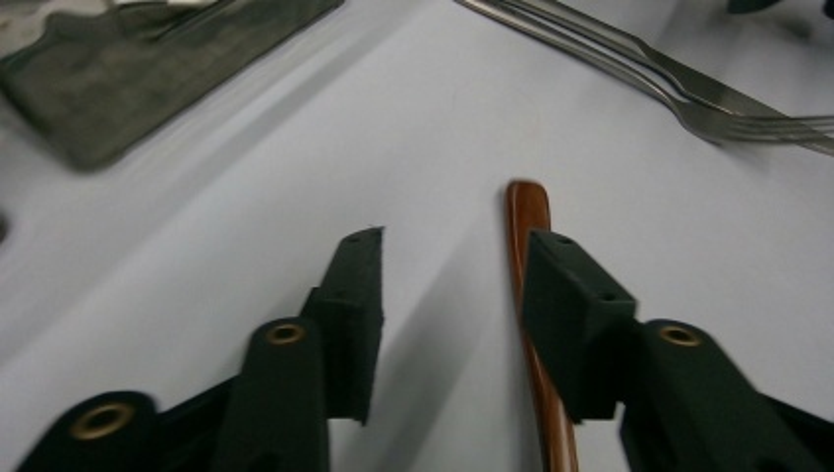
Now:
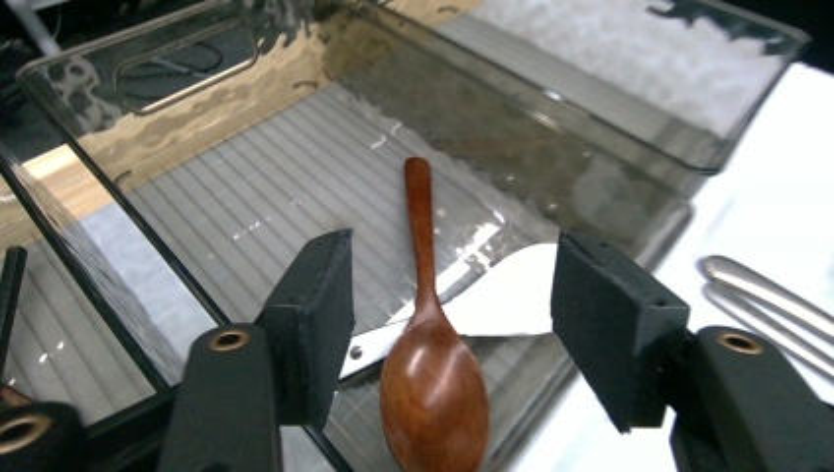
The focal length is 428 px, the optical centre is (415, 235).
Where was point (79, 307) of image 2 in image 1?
out of view
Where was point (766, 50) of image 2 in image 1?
out of view
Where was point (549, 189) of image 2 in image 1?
out of view
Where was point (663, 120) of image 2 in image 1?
out of view
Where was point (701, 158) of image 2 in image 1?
out of view
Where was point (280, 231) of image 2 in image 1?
out of view
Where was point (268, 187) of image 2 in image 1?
out of view
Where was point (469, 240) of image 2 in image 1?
out of view
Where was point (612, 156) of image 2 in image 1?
out of view
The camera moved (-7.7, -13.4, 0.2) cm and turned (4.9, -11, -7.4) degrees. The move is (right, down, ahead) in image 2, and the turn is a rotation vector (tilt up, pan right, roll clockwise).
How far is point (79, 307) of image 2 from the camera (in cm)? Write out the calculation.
Match in image 1: out of view, so can't triangulate
Depth by eye ≈ 20.5 cm
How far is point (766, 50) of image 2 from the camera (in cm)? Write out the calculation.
Match in image 1: out of view, so can't triangulate
Depth by eye ≈ 25.2 cm
